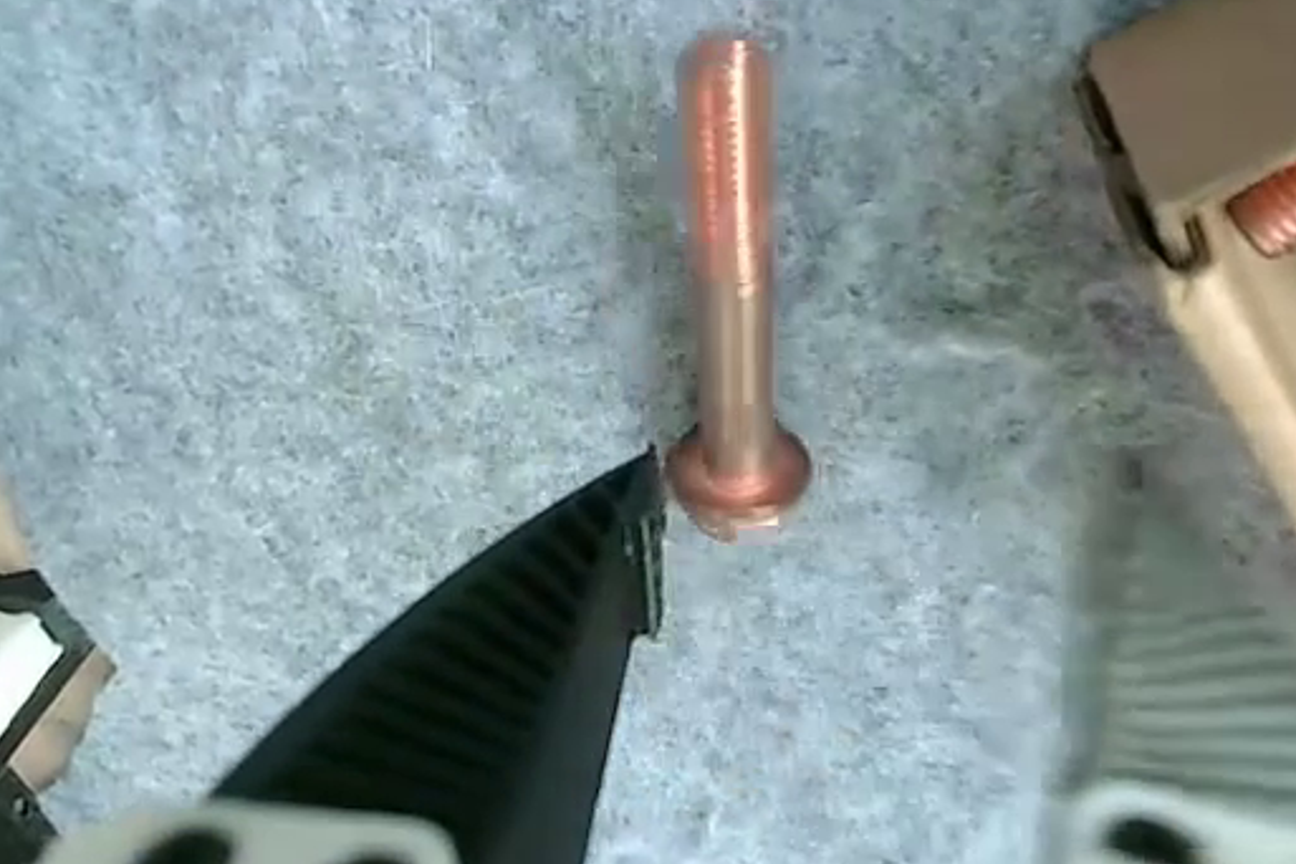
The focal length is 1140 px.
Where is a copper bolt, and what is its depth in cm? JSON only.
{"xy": [728, 258], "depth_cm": 14.2}
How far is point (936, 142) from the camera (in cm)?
14.3
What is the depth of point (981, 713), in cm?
18.5
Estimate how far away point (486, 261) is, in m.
0.162
